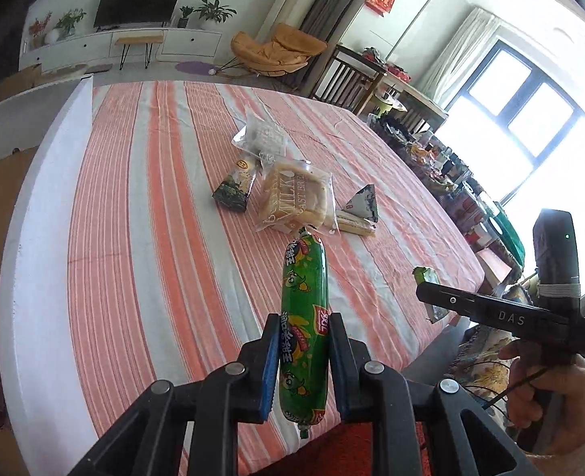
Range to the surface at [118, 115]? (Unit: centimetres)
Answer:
About 32 centimetres
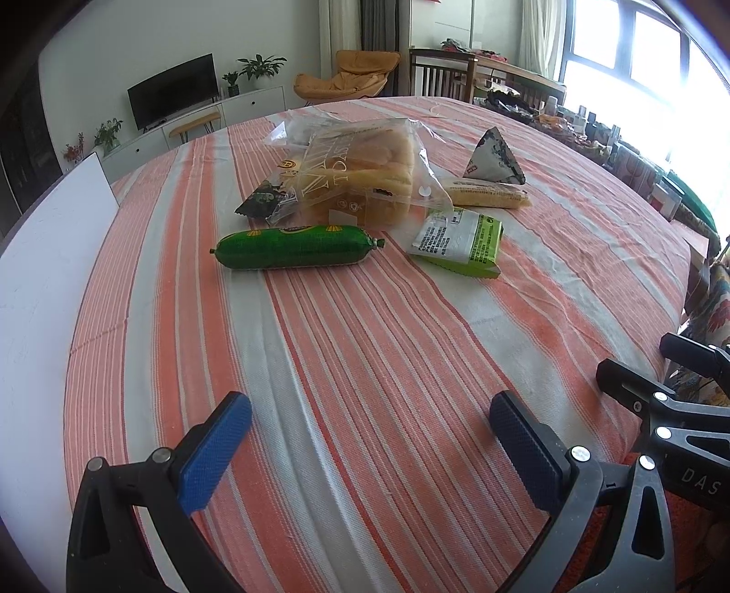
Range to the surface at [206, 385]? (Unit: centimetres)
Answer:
About 11 centimetres
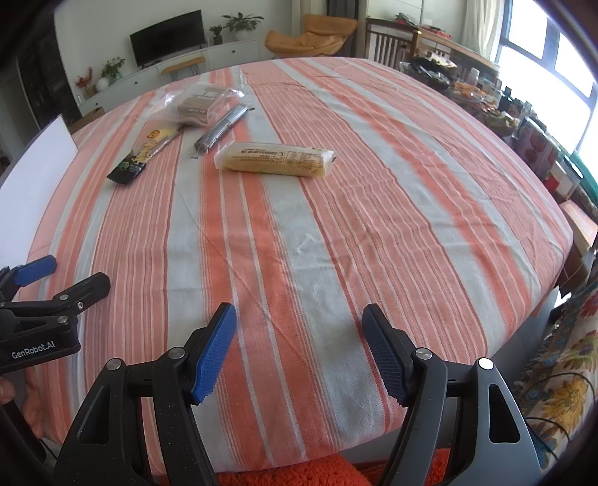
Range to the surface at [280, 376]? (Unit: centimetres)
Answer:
About 10 centimetres
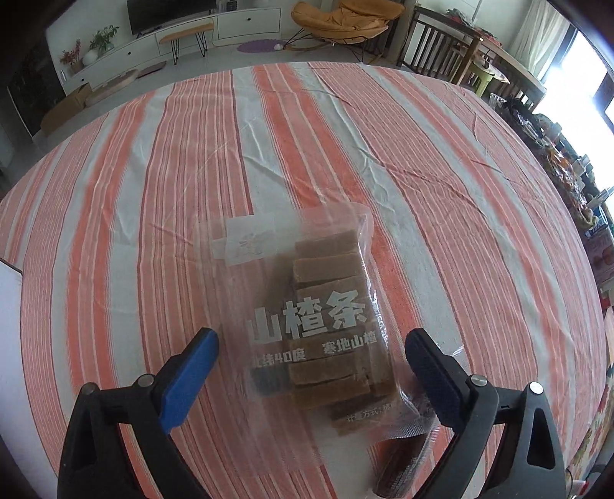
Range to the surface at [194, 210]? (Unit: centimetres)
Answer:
About 14 centimetres
